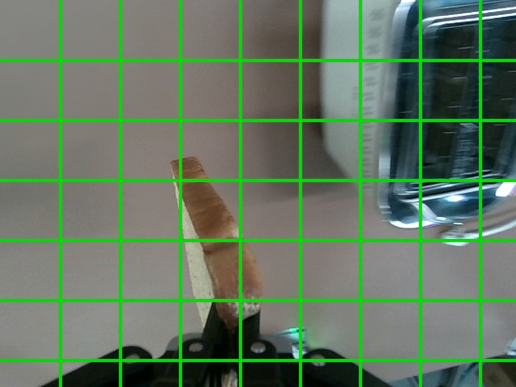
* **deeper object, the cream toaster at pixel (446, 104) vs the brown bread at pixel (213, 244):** cream toaster
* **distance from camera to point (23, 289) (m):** 0.534
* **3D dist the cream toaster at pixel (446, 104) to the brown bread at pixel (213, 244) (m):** 0.255
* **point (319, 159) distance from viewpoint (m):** 0.512
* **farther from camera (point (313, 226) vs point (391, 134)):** point (313, 226)
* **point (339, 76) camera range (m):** 0.384
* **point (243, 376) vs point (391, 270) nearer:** point (243, 376)
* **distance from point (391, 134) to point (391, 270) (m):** 0.423
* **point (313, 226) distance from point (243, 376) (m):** 0.482
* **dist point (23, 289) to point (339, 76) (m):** 0.532
